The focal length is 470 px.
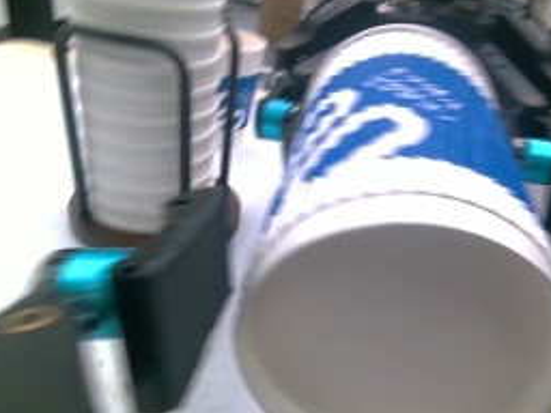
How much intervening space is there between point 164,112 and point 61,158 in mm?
169

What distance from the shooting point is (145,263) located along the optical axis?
76 millimetres

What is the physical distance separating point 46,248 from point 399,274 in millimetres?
277

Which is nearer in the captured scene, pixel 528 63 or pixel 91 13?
pixel 528 63

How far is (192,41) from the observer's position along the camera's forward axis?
9.81 inches

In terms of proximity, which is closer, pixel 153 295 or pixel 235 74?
pixel 153 295

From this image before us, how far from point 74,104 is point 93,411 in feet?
0.810

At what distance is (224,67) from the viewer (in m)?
0.310

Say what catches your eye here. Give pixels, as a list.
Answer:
- black wire holder (80, 214)

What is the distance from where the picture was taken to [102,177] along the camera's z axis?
11.21 inches

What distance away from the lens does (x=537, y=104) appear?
0.520ft

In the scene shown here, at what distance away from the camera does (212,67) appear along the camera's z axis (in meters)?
0.268

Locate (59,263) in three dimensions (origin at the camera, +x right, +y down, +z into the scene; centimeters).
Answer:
(-3.7, 1.0, 8.8)

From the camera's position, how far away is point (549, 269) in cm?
5.9

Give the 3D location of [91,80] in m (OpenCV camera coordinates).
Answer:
(-0.093, -0.065, 0.257)

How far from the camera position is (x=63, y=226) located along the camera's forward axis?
1.033 ft

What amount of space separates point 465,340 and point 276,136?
121mm

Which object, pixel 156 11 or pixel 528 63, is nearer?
pixel 528 63
